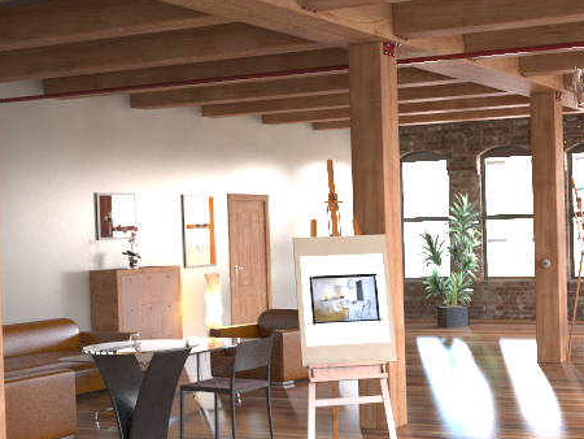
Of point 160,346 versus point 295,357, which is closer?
point 160,346

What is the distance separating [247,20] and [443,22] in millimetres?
1648

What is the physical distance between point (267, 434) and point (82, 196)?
16.7 ft

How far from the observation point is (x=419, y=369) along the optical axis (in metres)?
12.8

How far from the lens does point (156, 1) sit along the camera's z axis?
8374mm

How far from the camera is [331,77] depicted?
1266 cm

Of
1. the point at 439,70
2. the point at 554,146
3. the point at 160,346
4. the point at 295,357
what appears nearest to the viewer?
the point at 160,346

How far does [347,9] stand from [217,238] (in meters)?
7.53

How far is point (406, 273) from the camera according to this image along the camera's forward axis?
761 inches

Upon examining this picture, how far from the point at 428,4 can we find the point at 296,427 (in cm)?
355

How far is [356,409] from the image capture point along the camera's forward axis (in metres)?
10.2

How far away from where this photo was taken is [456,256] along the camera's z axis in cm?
1785

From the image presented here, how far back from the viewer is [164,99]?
1383 centimetres

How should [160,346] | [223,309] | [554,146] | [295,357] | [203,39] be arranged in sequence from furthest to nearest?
[223,309], [554,146], [295,357], [203,39], [160,346]

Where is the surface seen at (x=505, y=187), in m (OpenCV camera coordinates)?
(3.46, -0.52, 18.44)

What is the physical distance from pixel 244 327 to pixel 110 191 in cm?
241

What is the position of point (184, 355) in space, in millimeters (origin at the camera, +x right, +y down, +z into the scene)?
(-676, 864, 7380)

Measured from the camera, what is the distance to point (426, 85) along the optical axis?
40.5 ft

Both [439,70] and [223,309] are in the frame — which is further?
[223,309]

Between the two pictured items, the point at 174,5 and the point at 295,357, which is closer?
the point at 174,5

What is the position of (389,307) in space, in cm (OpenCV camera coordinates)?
(72, 64, 838)

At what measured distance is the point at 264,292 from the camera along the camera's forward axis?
1656 cm

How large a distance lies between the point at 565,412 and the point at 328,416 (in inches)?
79.6
